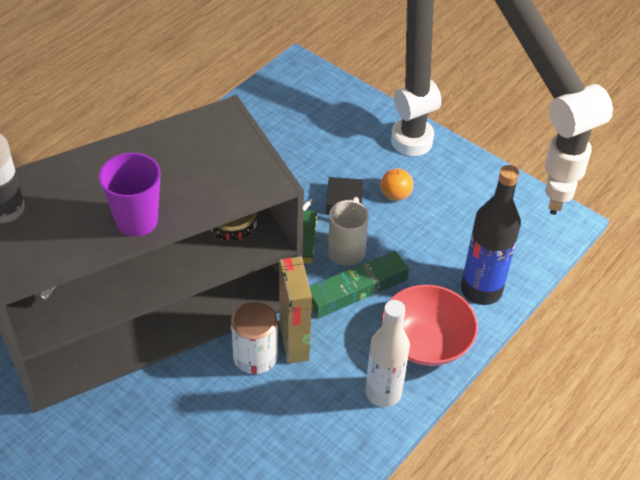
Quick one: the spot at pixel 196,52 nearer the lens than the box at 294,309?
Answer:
no
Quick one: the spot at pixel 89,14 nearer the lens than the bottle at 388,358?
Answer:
no
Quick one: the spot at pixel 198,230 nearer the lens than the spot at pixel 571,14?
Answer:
yes
